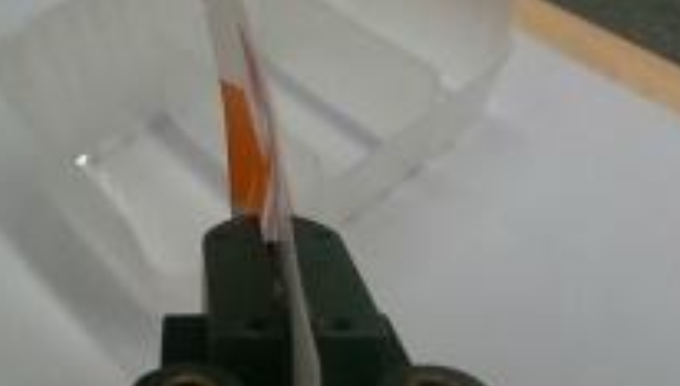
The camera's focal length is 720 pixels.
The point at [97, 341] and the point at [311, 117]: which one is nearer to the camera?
the point at [97, 341]

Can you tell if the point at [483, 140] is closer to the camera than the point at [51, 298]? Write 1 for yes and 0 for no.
0

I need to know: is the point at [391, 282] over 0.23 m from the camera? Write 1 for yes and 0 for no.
1

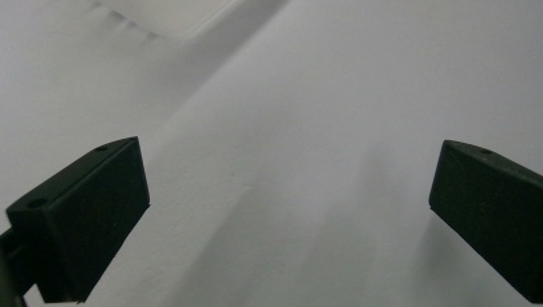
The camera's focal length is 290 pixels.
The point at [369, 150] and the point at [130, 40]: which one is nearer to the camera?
the point at [369, 150]

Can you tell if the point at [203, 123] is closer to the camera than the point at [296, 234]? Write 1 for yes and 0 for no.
0

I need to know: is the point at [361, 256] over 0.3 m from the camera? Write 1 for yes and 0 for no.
0

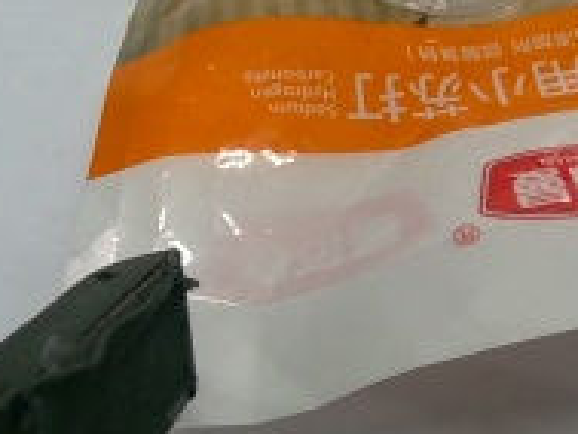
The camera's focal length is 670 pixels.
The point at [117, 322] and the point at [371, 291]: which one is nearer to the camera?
the point at [117, 322]

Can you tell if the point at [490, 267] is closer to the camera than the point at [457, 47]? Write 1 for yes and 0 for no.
1

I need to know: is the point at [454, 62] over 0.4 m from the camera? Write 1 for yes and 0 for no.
0

